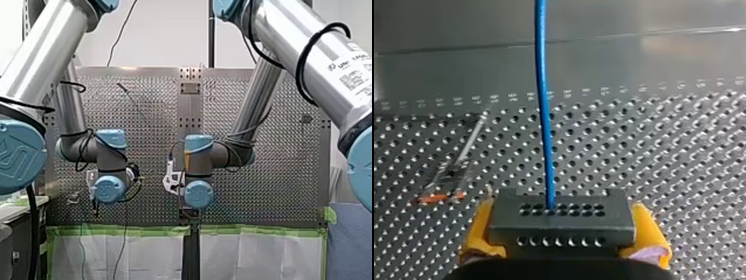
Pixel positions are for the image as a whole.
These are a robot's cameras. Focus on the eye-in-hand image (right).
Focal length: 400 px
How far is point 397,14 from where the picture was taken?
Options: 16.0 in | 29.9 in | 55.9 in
16.0 in
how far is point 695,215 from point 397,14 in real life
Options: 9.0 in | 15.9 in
15.9 in
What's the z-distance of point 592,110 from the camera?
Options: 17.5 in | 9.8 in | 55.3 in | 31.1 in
17.5 in
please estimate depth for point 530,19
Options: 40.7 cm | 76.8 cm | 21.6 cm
40.7 cm
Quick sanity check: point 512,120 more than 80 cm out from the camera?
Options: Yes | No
No
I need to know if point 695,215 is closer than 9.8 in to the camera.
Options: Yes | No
No
